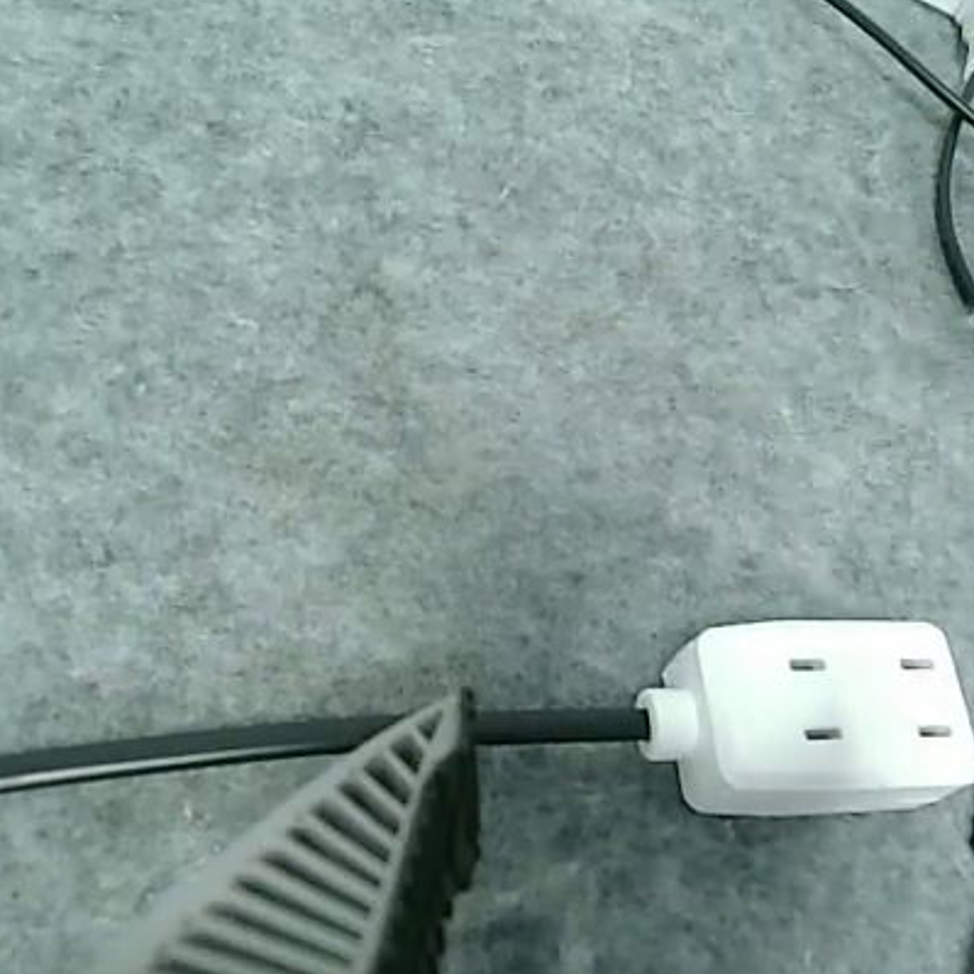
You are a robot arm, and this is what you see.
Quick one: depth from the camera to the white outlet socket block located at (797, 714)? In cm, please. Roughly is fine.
18cm.
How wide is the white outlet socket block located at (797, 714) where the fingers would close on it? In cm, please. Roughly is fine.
Looks like 3cm.
